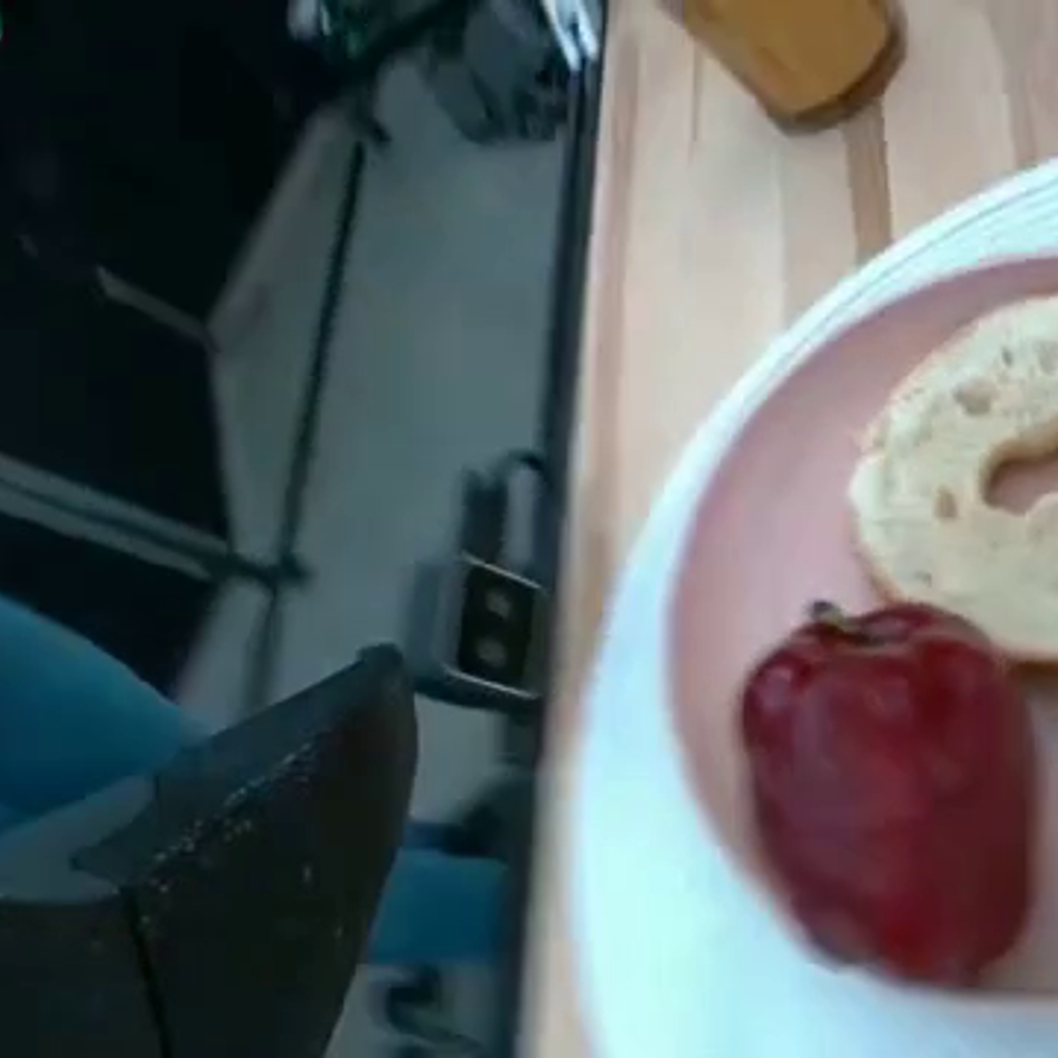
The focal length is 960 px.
Query: how wide would u say the fruit at 889,780 is
a. 2.5 inches b. 4.2 inches
Result: a
Query: Quick one: depth of the fruit at 889,780?
a. 8.0 inches b. 4.0 inches c. 2.0 inches
Result: a
